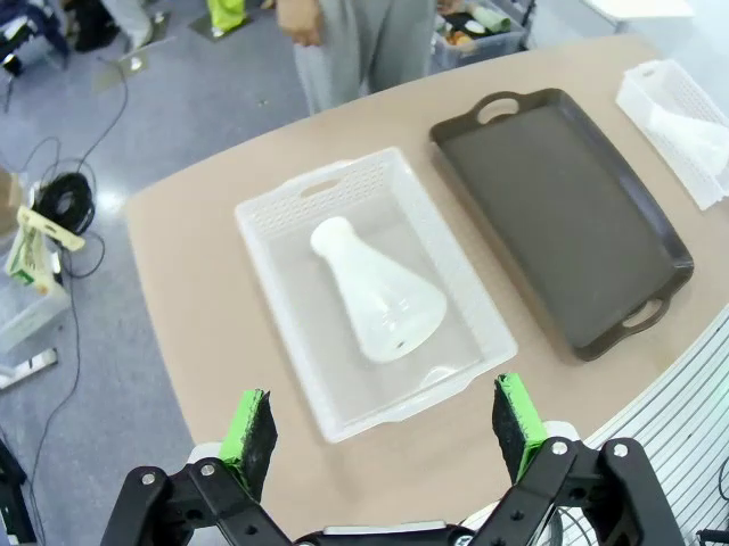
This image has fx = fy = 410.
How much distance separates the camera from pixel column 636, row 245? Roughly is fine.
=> ~52 centimetres
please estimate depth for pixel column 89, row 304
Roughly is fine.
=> ~143 centimetres
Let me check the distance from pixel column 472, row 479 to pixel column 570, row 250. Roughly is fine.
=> ~33 centimetres
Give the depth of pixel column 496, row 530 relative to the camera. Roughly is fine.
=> ~7 centimetres
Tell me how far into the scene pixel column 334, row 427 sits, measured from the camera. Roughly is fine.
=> ~39 centimetres
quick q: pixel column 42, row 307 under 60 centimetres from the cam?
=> no
